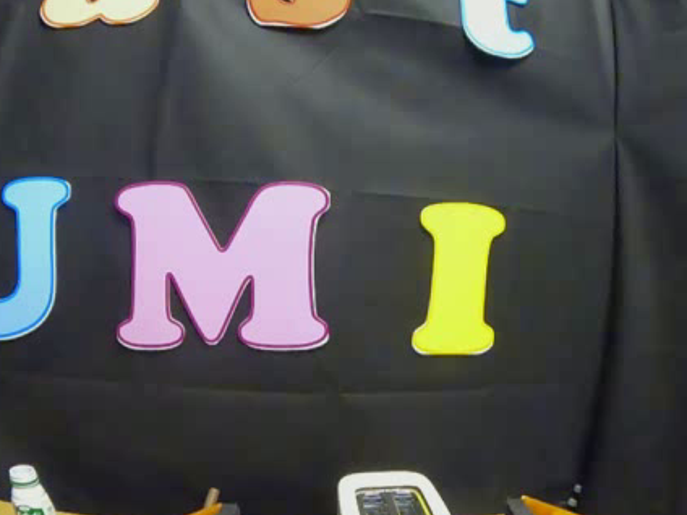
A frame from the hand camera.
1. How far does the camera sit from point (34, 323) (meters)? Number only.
0.809
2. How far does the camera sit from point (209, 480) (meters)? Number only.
0.866
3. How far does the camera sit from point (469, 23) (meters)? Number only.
0.980
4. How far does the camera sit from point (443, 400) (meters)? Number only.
0.941
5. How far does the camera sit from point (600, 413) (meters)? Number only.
0.991
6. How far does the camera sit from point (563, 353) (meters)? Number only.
0.991
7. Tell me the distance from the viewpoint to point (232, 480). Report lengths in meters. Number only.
0.873
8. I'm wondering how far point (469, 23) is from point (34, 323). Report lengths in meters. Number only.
1.081
